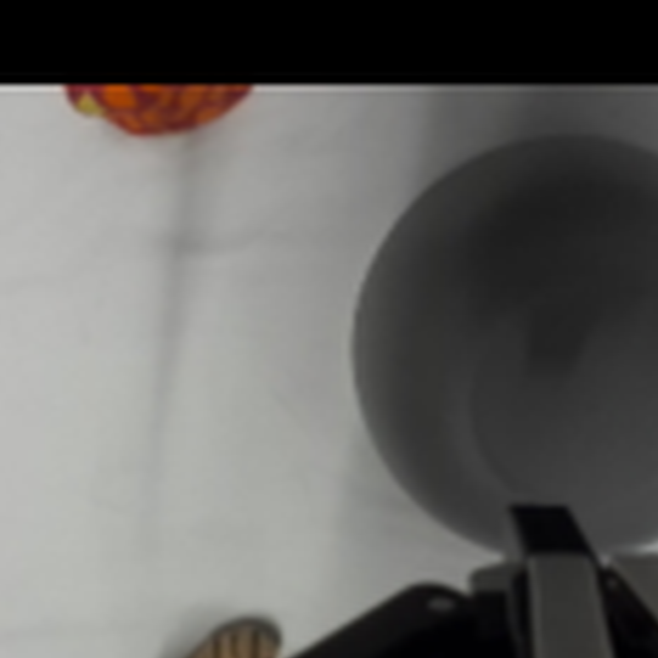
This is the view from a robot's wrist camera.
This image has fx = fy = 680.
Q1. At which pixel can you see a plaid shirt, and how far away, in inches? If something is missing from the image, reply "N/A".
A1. N/A

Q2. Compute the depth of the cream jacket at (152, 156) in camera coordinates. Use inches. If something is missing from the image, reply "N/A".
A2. N/A

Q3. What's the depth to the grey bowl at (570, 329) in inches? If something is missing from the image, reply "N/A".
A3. Somewhere near 8.7 in.

